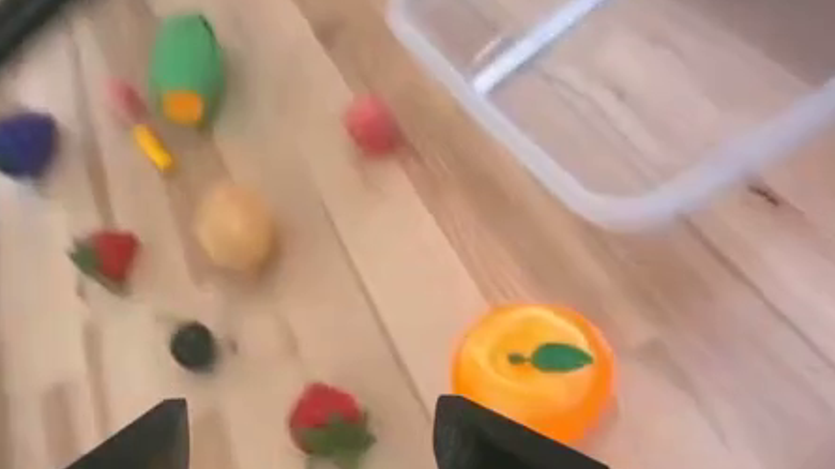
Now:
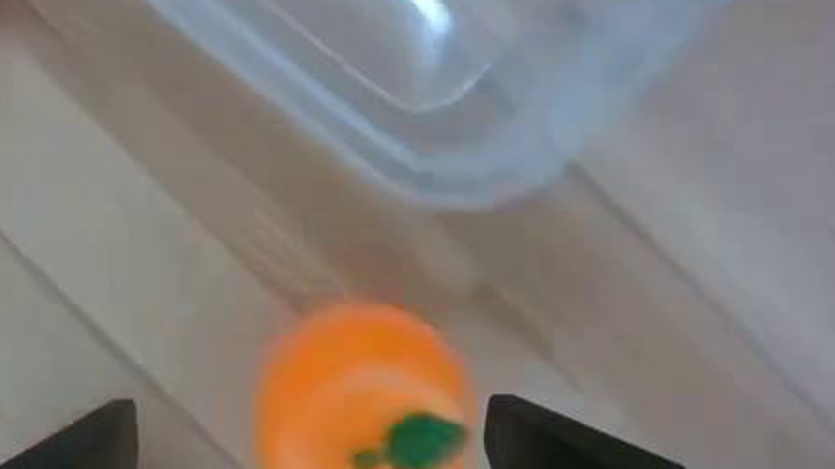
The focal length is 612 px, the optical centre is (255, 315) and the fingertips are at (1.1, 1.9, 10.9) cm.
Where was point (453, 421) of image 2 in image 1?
[584, 351]
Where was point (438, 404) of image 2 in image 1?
[579, 344]
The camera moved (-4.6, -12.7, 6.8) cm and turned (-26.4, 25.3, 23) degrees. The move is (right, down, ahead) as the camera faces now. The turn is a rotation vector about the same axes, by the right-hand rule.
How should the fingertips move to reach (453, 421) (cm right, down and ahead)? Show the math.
Same point in image 1: (584, 351)
Lens distortion: small
Without the rotation = (584, 351) rotated by (26.4, -25.3, -23) degrees = (239, -10)
Disparity in y = -10 - 421 = -431 px
Pixels from centre = -10 - 315 = -325 px
Depth = (focal length * move down - pixels from centre * move ahead) / disparity = (612 * (-12.7) - (-325) * 6.8) / (-431) = (-7772.4 - (-2210)) / (-431) = -5562.4 / (-431) = 12.9 cm
Right of the camera = (x - centre x) * depth / focal length = (453 - 255) * 12.9 / 612 = 4.2 cm
Down from the camera = (y - centre y) * depth / focal length = (421 - 315) * 12.9 / 612 = 2.2 cm
Offset = (right, down, depth) - fingertips = (4.2, 2.2, 12.9) - (1.1, 1.9, 10.9) = (3.1, 0.3, 2.0) cm
If I closed now, would that point be between the fingertips? no
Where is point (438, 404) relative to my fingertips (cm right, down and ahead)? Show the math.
Same point in image 1: (579, 344)
Lens distortion: small
Without the rotation = (579, 344) rotated by (26.4, -25.3, -23) degrees = (232, -17)
Disparity in y = -17 - 404 = -421 px
Pixels from centre = -17 - 315 = -332 px
Depth = (focal length * move down - pixels from centre * move ahead) / disparity = (612 * (-12.7) - (-332) * 6.8) / (-421) = (-7772.4 - (-2257.6)) / (-421) = -5514.8 / (-421) = 13.1 cm
Right of the camera = (x - centre x) * depth / focal length = (438 - 255) * 13.1 / 612 = 3.9 cm
Down from the camera = (y - centre y) * depth / focal length = (404 - 315) * 13.1 / 612 = 1.9 cm
Offset = (right, down, depth) - fingertips = (3.9, 1.9, 13.1) - (1.1, 1.9, 10.9) = (2.8, 0.0, 2.2) cm
If I closed now, would that point be between the fingertips? no
